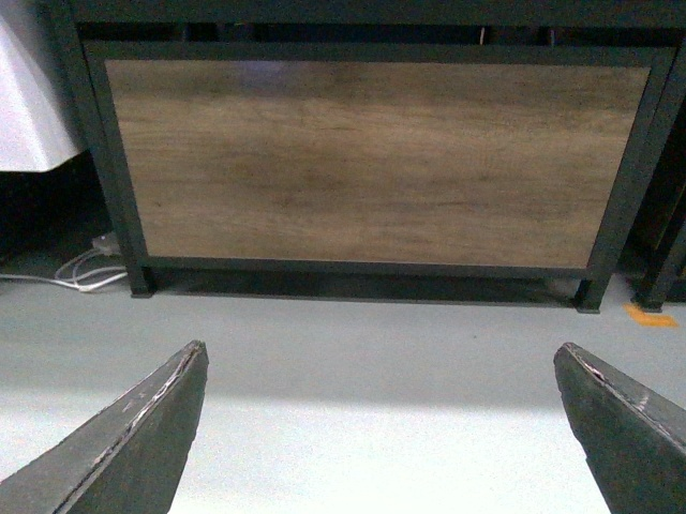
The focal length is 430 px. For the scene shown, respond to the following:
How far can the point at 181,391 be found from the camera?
84 mm

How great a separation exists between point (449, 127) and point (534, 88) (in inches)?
5.95

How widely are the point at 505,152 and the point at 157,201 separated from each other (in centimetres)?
68.2

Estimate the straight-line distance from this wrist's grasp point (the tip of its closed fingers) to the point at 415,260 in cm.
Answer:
82.1

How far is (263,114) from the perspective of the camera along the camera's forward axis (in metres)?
0.756

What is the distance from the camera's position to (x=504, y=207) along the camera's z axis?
0.833m

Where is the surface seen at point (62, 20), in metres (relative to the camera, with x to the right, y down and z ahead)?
(-0.462, -0.398, 0.697)

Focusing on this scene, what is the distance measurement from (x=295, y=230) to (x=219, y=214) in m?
0.158

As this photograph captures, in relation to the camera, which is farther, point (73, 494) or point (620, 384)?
point (620, 384)

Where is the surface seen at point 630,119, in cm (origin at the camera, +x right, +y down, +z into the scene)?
(50.2, -25.0, 73.8)

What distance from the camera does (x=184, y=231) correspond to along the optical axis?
0.897m

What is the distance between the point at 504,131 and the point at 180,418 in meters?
0.788

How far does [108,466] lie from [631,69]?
888mm

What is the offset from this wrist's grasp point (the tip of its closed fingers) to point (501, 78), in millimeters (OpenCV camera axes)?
(257, -331, 611)

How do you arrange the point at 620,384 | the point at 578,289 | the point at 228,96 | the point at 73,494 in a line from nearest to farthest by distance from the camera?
the point at 73,494 → the point at 620,384 → the point at 228,96 → the point at 578,289

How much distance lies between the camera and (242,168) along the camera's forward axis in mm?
813

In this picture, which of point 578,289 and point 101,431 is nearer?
point 101,431

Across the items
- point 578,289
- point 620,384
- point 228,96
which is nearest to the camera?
point 620,384

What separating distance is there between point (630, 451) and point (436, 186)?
77.1cm

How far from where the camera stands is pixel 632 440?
0.076 m

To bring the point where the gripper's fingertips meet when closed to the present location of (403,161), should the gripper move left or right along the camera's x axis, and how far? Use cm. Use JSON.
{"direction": "right", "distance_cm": 10.4}

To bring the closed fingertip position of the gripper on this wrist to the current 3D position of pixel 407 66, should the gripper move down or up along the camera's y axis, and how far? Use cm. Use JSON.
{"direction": "up", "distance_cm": 34.7}

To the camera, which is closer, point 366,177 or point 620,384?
point 620,384

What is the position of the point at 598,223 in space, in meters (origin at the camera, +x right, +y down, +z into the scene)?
(0.509, -0.078, 0.844)

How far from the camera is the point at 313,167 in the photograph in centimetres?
80.6

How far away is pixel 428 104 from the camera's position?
0.735 m

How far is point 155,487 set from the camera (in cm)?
7.8
